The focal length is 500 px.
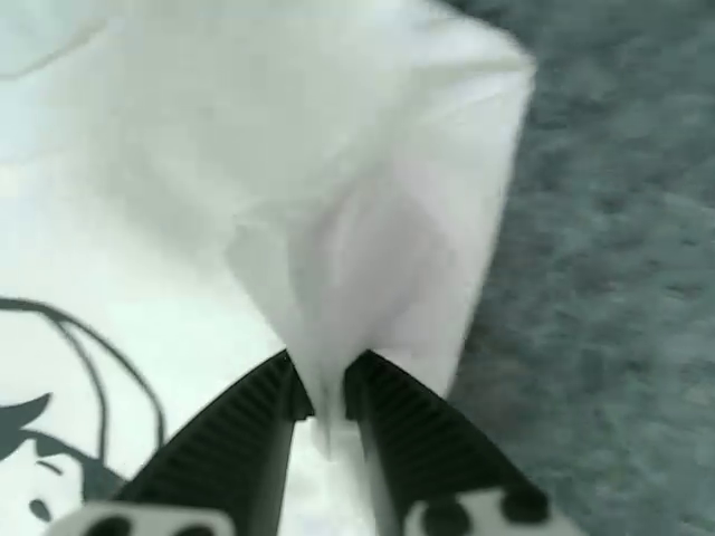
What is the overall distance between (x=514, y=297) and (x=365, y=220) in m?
0.049

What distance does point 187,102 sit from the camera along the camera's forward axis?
142 millimetres

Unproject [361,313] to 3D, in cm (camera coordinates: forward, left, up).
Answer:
(13.7, -0.2, -1.2)

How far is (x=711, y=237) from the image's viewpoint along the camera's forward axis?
0.136 m

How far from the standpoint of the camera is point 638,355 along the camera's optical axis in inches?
5.73

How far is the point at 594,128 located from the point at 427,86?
0.150 ft

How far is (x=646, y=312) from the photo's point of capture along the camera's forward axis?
14.2 cm

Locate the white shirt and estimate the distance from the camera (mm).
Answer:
(336, 168), 131 mm

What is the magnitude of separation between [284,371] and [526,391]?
7.7 centimetres

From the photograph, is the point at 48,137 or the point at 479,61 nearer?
the point at 479,61

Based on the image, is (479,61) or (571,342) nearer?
(479,61)

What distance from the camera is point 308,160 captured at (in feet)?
0.440

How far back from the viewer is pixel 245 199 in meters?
0.138

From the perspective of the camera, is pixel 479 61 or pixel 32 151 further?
pixel 32 151

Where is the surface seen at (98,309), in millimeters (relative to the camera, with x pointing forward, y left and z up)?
(150, 76, -12)

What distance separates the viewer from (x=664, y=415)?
14.9cm

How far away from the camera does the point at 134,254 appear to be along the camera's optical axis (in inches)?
5.75

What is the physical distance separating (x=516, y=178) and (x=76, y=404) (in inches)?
5.97
